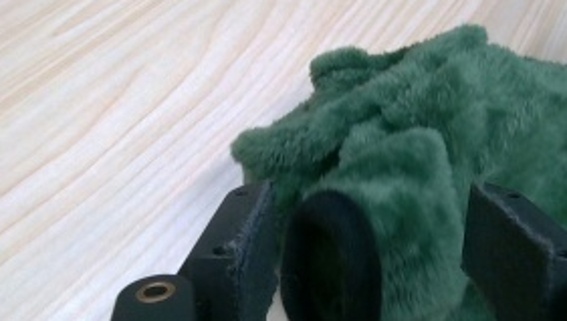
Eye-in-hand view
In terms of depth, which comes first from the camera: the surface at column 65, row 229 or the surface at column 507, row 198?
the surface at column 507, row 198
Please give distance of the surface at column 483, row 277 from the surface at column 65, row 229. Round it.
approximately 6 in
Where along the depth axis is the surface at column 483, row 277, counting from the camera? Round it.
approximately 3 in
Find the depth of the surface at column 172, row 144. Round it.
approximately 8 in
